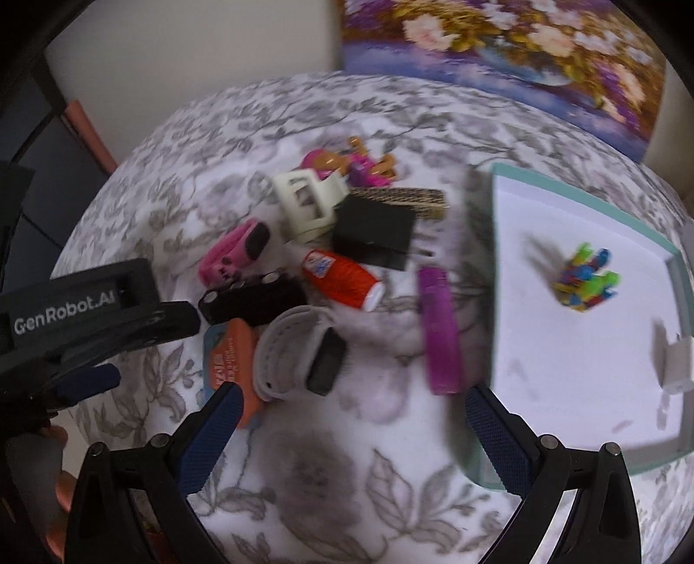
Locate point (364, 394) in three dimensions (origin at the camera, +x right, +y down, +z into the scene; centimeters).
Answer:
(0.8, 5.3, 15.2)

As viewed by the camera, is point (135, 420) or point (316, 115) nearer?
point (135, 420)

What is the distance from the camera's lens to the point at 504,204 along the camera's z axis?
0.623 feet

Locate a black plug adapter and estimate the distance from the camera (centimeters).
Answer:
(373,230), 16.4 centimeters

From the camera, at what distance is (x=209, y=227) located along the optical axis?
0.225m

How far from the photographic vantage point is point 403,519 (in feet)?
0.386

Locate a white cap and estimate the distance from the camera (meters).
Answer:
(373, 296), 0.160 meters

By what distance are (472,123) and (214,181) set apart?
30.7cm

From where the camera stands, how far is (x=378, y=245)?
0.531 ft

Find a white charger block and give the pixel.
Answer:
(677, 360)

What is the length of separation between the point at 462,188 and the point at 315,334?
0.588 feet

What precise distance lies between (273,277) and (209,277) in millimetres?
52

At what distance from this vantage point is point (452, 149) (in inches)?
8.83

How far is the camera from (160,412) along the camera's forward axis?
0.160 meters

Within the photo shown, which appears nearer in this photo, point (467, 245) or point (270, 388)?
point (270, 388)

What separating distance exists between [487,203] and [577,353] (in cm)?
14.2

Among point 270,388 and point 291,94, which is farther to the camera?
point 291,94

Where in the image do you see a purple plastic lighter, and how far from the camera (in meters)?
(440, 330), 0.153 meters

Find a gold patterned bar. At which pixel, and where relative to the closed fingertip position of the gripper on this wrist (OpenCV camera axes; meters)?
(408, 198), offset (0.042, -0.118, 0.058)

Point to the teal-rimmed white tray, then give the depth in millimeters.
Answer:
(557, 362), 138 millimeters

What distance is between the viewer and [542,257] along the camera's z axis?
168mm

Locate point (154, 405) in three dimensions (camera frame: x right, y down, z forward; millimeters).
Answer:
(-160, 81, 162)

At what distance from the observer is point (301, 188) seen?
0.586ft
